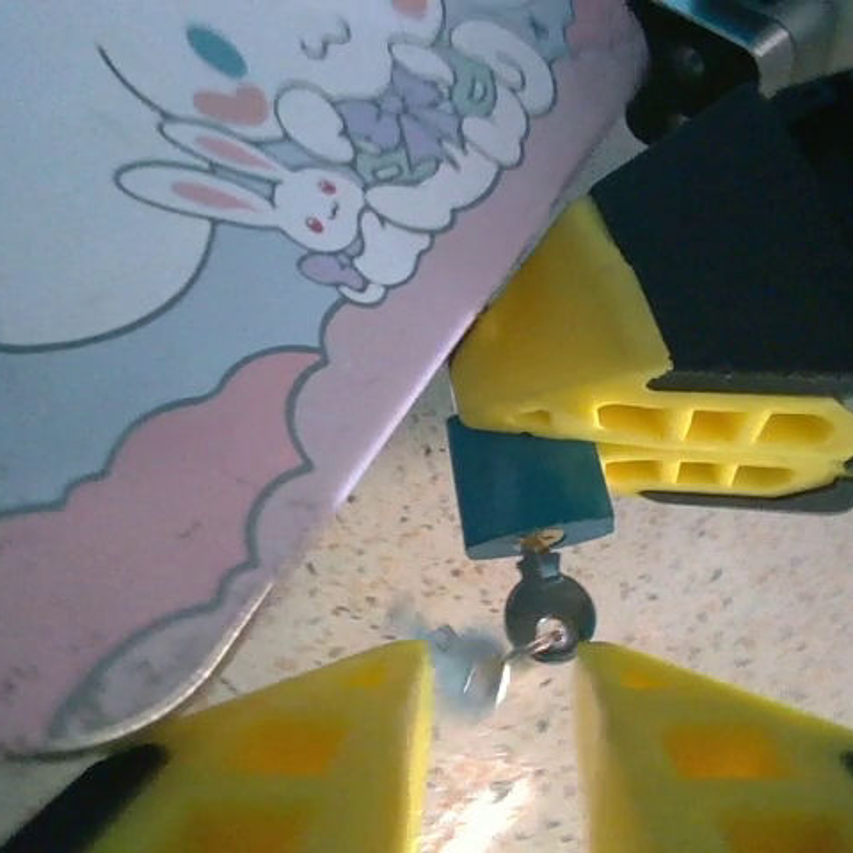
Operator: The key at [541, 606] is staying where it is; to get the tin at [139, 356] there, must it go farther from the camera or closer to it?
Robot: Farther.
Operator: Someone wants to drag the padlock at [526, 500] to the tin at [139, 356]. Do they drag it right or left in the picture?
Robot: Left.
Operator: Find the key at [541, 606] in the image. Is the tin at [139, 356] to the right or left of it?
Robot: Left.
Operator: In this wrist-camera image, is the padlock at [526, 500] farther from the camera than the tin at [139, 356] or closer to it?
Robot: Farther.
Operator: What vertical direction in the picture is the key at [541, 606] from the tin at [139, 356], up or down?
Robot: Down.
Operator: up or down in the image to move the gripper away from the padlock at [526, 500]?
Robot: Down.
